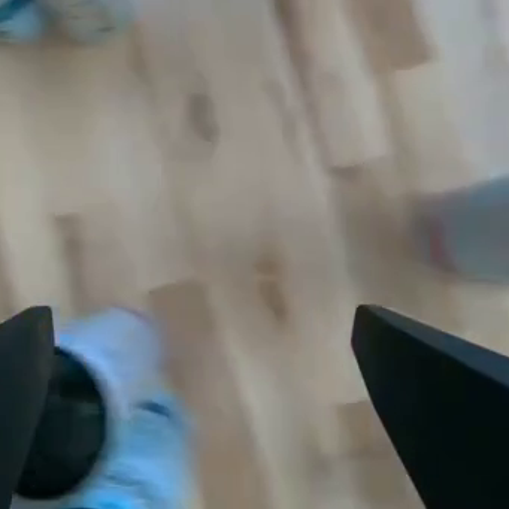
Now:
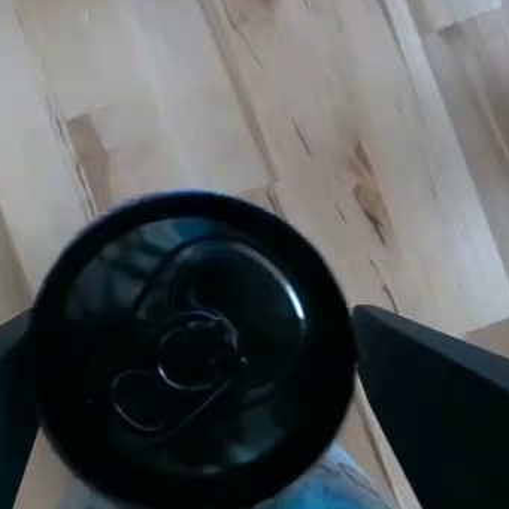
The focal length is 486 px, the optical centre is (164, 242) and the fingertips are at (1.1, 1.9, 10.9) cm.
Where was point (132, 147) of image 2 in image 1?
[100, 240]
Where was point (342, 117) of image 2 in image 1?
[257, 230]
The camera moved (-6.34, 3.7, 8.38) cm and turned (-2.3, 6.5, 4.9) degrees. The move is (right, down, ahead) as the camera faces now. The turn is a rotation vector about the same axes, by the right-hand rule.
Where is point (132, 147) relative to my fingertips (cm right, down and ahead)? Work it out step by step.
Match in image 1: (100, 240)
Lens distortion: small
Corrected for the turn = (100, 240) rotated by (2.3, -6.5, -4.9) degrees = (42, 228)
Disparity in x = 42 − 132 = -90 px
Pixels from centre = 42 − 164 = -122 px
Depth = (focal length × move right − pixels from centre × move ahead) ÷ disparity = (486 × (-6.34) − (-122) × 8.38) ÷ (-90) = (-3081.24 − (-1022.36)) ÷ (-90) = -2058.88 ÷ (-90) = 22.9 cm
Right of the camera = (x − centre x) × depth ÷ focal length = (132 − 164) × 22.9 ÷ 486 = -1.5 cm
Down from the camera = (y − centre y) × depth ÷ focal length = (147 − 242) × 22.9 ÷ 486 = -4.5 cm
From the fingertips = (right, down, depth) − fingertips = (-1.5, -4.5, 22.9) − (1.1, 1.9, 10.9) = (-2.6, -6.4, 12.0) cm
If I closed now, would that point be between the fingertips? no
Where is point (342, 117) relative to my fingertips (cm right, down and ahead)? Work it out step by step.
Match in image 1: (257, 230)
Lens distortion: small
Corrected for the turn = (257, 230) rotated by (2.3, -6.5, -4.9) degrees = (199, 205)
Disparity in x = 199 − 342 = -143 px
Pixels from centre = 199 − 164 = 35 px
Depth = (focal length × move right − pixels from centre × move ahead) ÷ disparity = (486 × (-6.34) − 35 × 8.38) ÷ (-143) = (-3081.24 − 293.3) ÷ (-143) = -3374.54 ÷ (-143) = 23.6 cm
Right of the camera = (x − centre x) × depth ÷ focal length = (342 − 164) × 23.6 ÷ 486 = 8.6 cm
Down from the camera = (y − centre y) × depth ÷ focal length = (117 − 242) × 23.6 ÷ 486 = -6.1 cm
From the fingertips = (right, down, depth) − fingertips = (8.6, -6.1, 23.6) − (1.1, 1.9, 10.9) = (7.5, -8.0, 12.7) cm
If I closed now, would that point be between the fingertips? no
